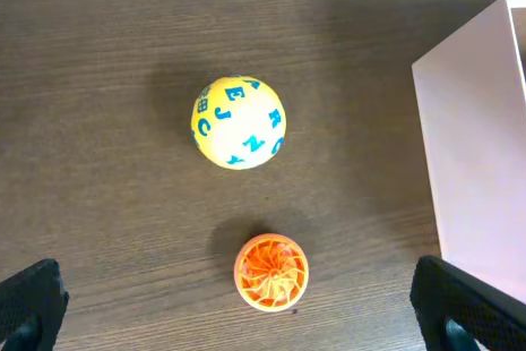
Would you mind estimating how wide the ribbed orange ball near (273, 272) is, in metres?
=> 0.051 m
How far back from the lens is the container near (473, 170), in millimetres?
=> 248 mm
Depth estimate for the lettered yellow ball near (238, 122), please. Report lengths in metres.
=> 0.232 m
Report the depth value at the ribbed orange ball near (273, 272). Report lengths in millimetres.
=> 250 mm
